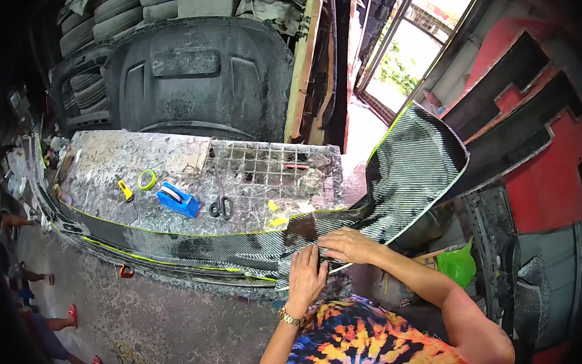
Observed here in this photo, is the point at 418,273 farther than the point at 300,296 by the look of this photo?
No

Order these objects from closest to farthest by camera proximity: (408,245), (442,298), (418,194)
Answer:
(442,298) → (418,194) → (408,245)

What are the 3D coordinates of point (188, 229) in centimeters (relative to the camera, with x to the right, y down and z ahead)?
(-37.5, 17.0, 66.0)

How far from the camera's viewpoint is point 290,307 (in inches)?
15.78

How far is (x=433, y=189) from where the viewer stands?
17.04 inches

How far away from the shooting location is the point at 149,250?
546mm

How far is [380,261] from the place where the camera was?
40.3 cm

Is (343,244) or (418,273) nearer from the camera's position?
(418,273)

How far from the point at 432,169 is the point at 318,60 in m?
1.34

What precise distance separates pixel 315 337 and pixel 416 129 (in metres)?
0.57

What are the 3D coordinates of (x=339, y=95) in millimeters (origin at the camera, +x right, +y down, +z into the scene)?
(364, -657, 1421)

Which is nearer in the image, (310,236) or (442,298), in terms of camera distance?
(442,298)

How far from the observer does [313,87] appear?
1.54m

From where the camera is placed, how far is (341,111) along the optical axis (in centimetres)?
153.3

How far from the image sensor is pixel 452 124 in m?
0.96

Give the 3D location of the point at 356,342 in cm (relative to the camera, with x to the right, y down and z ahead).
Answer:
(11.3, 29.1, 26.9)

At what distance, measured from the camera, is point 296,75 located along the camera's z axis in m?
1.19

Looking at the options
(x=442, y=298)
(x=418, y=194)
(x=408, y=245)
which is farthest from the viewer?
(x=408, y=245)

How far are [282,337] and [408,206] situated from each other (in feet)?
1.47

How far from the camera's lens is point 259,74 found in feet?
4.13

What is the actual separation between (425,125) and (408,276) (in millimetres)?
380

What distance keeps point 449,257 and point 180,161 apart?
152.9 cm

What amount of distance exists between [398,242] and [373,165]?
1.39m
